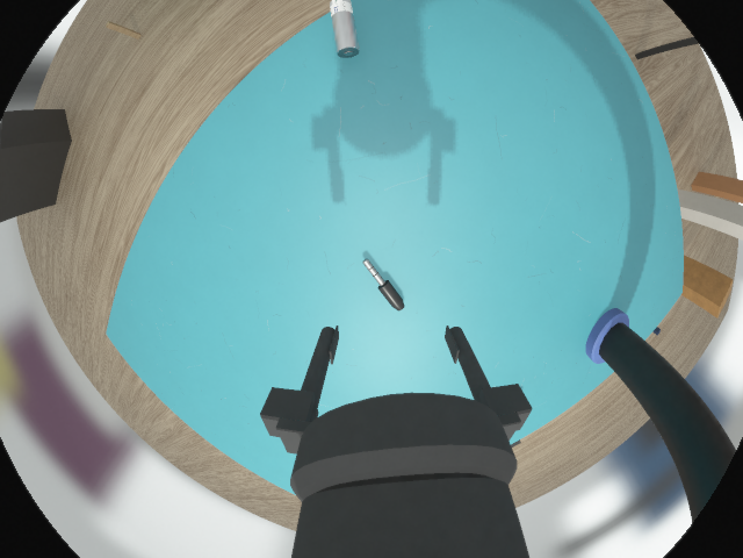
**Question:** How far to the left or right of where the gripper is pointing is the plug?
**Answer:** Left by 0.2 cm.

**Question:** Forward distance along the gripper's pointing direction, fingertips to the battery?
**Answer:** 7.6 cm.

**Question:** how far up or down should you move the gripper, in its own frame, to line up on the battery?
**Answer:** Up by 24.3 cm.

**Question:** End effector frame, image vertical: up or down toward the spot at pixel (x=463, y=193)?
**Answer:** Up.

**Question:** What three-part shift, in the hand's frame, reaches the spot at pixel (x=332, y=390)?
**Answer:** Left by 6.7 cm; down by 15.6 cm; forward by 9.5 cm.

**Question:** how much further does the gripper need to advance to be level with the plug
**Answer:** 8.2 cm.

**Question:** Along the approach vector, what's the offset from the TCP to the spot at pixel (x=260, y=185)?
**Answer:** 9.7 cm.

